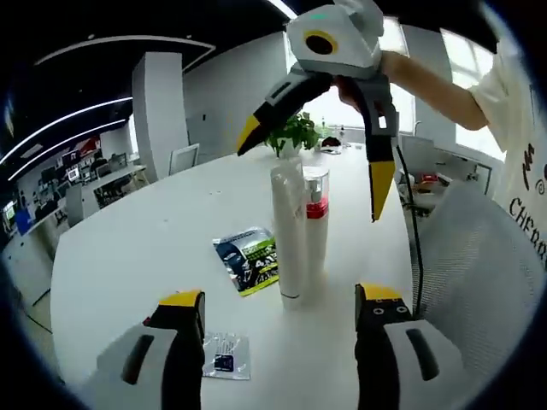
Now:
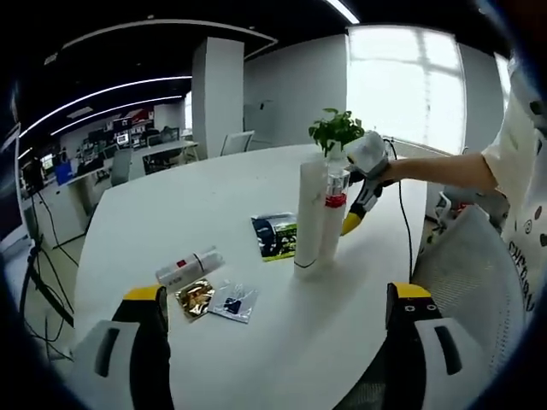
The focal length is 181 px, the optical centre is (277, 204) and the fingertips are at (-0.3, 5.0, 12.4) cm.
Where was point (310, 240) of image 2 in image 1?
[295, 263]
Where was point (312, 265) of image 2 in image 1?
[302, 293]
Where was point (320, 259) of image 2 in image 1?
[309, 283]
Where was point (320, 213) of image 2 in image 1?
[302, 229]
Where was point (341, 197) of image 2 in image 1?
[323, 203]
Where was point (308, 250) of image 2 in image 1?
[294, 276]
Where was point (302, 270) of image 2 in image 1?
[292, 301]
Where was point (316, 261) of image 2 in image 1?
[306, 287]
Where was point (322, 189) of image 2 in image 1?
[301, 197]
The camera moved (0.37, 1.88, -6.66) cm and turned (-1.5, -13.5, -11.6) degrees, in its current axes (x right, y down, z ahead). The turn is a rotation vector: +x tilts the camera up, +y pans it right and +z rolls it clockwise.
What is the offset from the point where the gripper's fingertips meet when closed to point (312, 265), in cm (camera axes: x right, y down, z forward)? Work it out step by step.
In image 1: (302, 293)
Lens distortion: too large to triangulate
Depth ≈ 26.7 cm
Right of the camera ≈ 5.4 cm
Down from the camera ≈ 9.5 cm
Offset = (right, down, depth) − fingertips = (5.4, 9.5, 26.7) − (-0.3, 5.0, 12.4) = (5.7, 4.5, 14.3) cm
Would closing now pinch that exact spot? no
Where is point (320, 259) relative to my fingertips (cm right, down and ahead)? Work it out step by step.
In image 1: (309, 283)
Lens distortion: too large to triangulate
Depth ≈ 29.4 cm
Right of the camera ≈ 7.3 cm
Down from the camera ≈ 9.4 cm
Offset = (right, down, depth) − fingertips = (7.3, 9.4, 29.4) − (-0.3, 5.0, 12.4) = (7.6, 4.4, 17.0) cm
Would closing now pinch that exact spot? no
